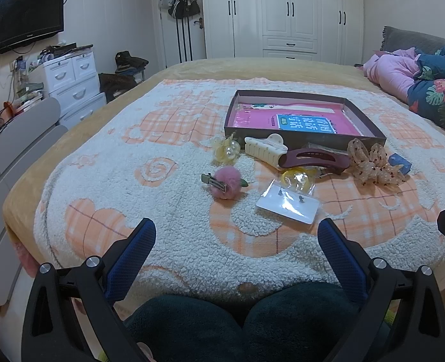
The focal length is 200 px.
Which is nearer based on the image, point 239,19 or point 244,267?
point 244,267

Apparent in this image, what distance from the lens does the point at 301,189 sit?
0.233 meters

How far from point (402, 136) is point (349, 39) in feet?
9.263

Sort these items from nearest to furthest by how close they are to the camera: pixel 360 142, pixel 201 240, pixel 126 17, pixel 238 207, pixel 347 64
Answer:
pixel 201 240 < pixel 238 207 < pixel 360 142 < pixel 126 17 < pixel 347 64

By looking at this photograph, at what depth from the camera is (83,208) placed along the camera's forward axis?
22.4cm

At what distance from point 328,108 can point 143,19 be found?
10.604ft

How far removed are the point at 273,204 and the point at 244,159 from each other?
107 millimetres

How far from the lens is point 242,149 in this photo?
1.055 ft

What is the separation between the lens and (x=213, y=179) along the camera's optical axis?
232 millimetres

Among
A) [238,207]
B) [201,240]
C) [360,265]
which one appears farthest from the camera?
[238,207]

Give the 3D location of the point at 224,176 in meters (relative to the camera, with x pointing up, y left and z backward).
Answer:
(0.005, -0.003, -0.222)

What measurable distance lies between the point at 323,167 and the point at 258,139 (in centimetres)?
10.9

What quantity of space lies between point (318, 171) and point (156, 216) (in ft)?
0.720

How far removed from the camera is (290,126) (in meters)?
0.375

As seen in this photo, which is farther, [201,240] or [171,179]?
[171,179]

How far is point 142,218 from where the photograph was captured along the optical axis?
0.220m

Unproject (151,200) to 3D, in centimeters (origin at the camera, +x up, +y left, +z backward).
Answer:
(-2.5, 9.2, -24.1)

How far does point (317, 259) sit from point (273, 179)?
12.2 cm

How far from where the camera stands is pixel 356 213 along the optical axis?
19.1 centimetres

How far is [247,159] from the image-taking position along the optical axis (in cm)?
29.3

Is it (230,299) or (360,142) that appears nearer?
(230,299)

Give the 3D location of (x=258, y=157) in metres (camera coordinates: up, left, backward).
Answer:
(0.035, -0.052, -0.287)

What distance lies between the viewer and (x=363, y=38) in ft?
5.808
